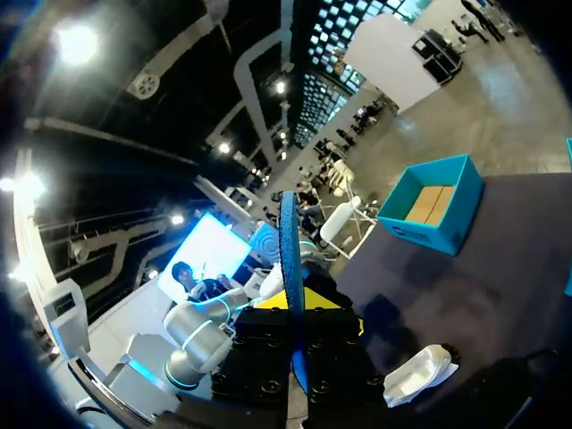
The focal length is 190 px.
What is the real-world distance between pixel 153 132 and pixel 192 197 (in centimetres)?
308.4

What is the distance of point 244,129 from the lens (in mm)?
6177

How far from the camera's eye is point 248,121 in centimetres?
601.6

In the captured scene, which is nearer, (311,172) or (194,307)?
(194,307)

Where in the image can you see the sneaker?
(416,374)

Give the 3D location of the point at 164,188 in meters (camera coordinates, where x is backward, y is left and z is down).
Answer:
(-4.689, 4.178, -0.982)

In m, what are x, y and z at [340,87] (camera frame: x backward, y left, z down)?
(-5.687, -1.588, -5.004)

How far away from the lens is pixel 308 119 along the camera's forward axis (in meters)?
6.77

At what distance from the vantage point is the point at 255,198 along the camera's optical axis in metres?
6.49

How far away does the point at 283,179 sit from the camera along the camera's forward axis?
658.7 cm

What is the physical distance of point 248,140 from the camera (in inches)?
255.90

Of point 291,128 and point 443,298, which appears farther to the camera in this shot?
point 291,128

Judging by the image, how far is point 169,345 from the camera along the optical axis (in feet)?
1.48

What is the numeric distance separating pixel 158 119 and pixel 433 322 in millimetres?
5306

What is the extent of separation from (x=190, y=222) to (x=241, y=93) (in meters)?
4.69

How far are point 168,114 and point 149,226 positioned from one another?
12.016ft

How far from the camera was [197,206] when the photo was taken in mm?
6074

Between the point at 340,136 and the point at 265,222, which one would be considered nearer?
the point at 265,222
